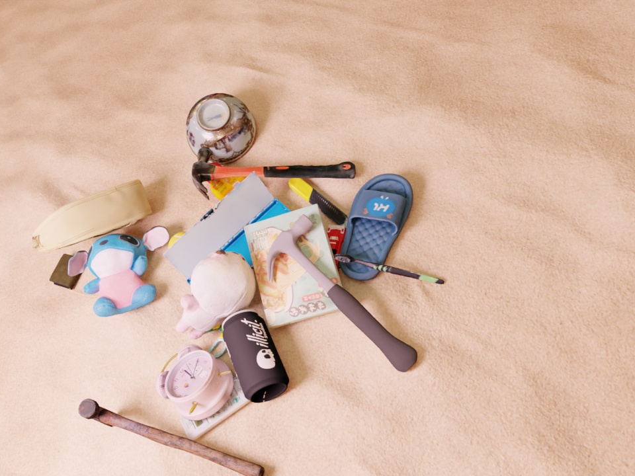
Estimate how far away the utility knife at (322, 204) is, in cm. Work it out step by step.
Opposite edges: (289, 178), (346, 222)
Actual size across the line of sight: about 13.9 cm
Size in pixels = sqrt((346 - 289)^2 + (222 - 178)^2) = 72 px
Focal length: about 610 px
Depth = focal length * actual size / size in pixels = 610 * 13.9 / 72 = 117.8 cm
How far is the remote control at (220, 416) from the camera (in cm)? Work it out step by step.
Opposite edges: (185, 432), (242, 390)
Actual size across the line of sight: about 12.3 cm
Size in pixels = sqrt((242 - 185)^2 + (432 - 390)^2) = 71 px
Depth = focal length * actual size / size in pixels = 610 * 12.3 / 71 = 105.7 cm
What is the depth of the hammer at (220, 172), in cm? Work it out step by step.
Opposite edges: (193, 164), (352, 178)
Actual size across the line of sight: about 32.3 cm
Size in pixels = sqrt((352 - 193)^2 + (178 - 164)^2) = 160 px
Depth = focal length * actual size / size in pixels = 610 * 32.3 / 160 = 123.1 cm
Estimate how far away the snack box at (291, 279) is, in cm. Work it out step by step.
Opposite edges: (278, 215), (308, 319)
Actual size across the line of sight: about 19.5 cm
Size in pixels = sqrt((308 - 278)^2 + (319 - 215)^2) = 108 px
Depth = focal length * actual size / size in pixels = 610 * 19.5 / 108 = 110.1 cm
